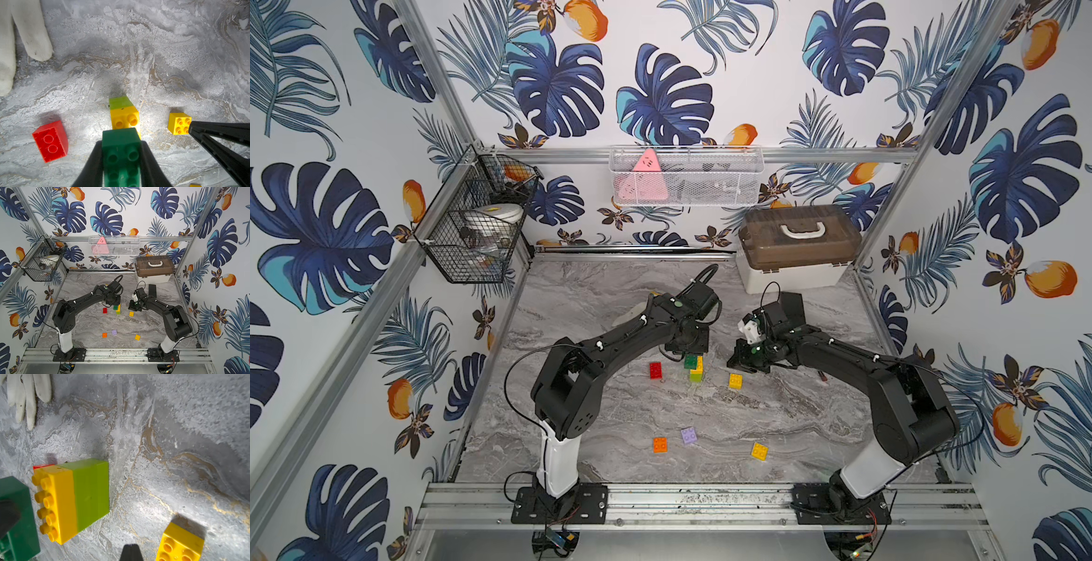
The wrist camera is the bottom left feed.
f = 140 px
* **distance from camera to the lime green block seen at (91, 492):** 6.2 inches
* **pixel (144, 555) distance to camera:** 6.5 inches
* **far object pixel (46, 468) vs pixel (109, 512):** pixel (109, 512)
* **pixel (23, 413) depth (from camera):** 10.6 inches
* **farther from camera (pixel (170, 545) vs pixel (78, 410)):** pixel (78, 410)
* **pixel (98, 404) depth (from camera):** 6.6 inches
